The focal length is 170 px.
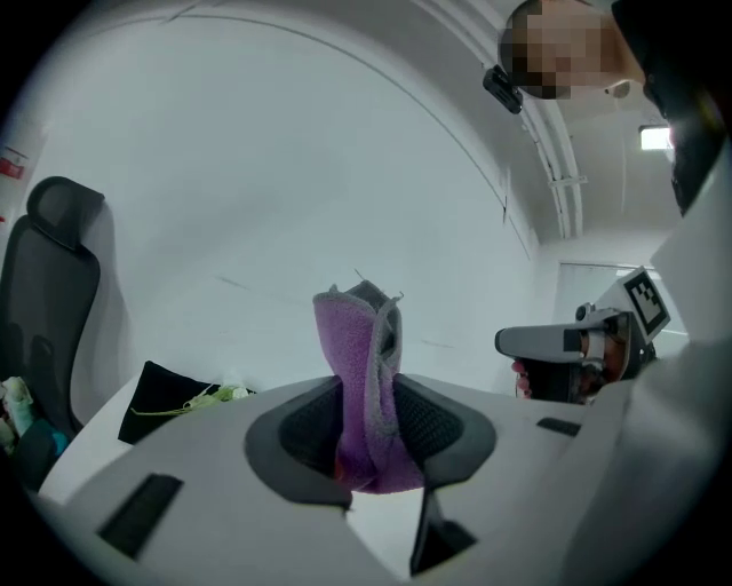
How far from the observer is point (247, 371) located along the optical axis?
1.321 ft

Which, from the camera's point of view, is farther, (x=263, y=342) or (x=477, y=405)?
(x=263, y=342)

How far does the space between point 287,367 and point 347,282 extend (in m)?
0.31

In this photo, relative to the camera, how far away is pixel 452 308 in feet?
2.62

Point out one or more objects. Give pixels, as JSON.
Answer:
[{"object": "cloth", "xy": [363, 378]}]

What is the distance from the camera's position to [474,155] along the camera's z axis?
2.679 ft

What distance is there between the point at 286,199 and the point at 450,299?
779 mm

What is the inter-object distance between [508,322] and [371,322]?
1707 millimetres

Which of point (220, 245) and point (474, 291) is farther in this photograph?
point (474, 291)

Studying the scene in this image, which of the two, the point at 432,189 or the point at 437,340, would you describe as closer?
the point at 432,189

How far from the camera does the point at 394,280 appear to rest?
24.13 inches

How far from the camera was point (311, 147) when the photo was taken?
427 millimetres

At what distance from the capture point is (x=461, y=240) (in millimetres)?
793

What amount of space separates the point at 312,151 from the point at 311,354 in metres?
0.62

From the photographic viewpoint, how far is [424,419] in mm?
71

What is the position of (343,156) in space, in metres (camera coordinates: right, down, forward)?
(-0.072, -0.446, 0.477)

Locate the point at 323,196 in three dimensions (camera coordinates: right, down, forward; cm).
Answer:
(-12.6, -28.5, 46.6)

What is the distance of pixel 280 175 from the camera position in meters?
0.40
